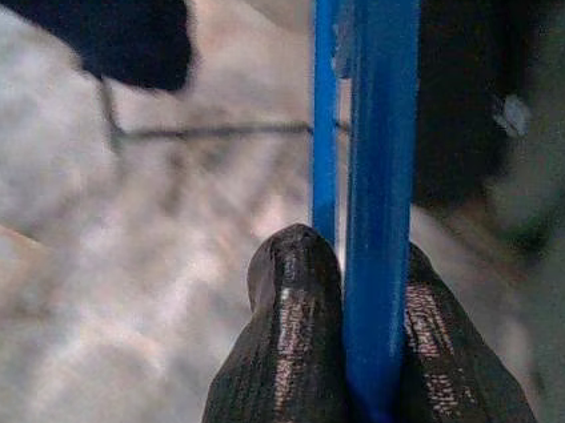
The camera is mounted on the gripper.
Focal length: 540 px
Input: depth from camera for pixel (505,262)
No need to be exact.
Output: 93 cm, roughly.
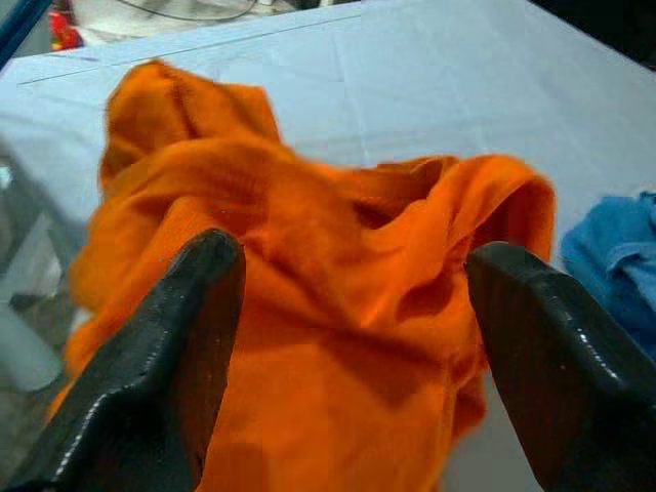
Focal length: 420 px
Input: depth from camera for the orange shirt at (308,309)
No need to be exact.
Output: 14 cm, roughly.
